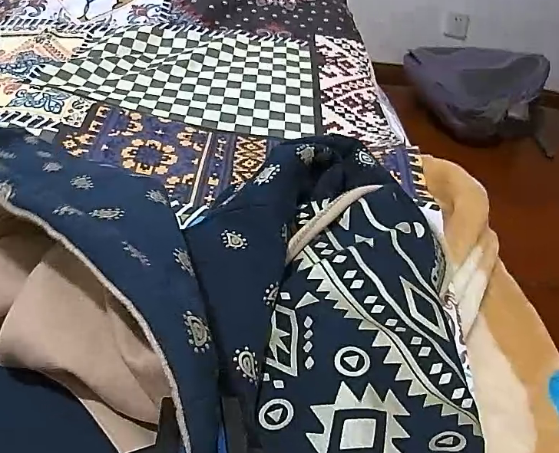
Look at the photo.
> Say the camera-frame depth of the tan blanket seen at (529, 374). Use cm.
About 22.1cm
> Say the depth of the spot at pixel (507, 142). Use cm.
About 138.2cm
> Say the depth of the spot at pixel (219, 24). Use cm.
About 55.1cm
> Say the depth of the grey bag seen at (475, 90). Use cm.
About 124.2cm
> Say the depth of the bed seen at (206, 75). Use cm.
About 47.7cm
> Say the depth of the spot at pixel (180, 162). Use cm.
About 35.0cm
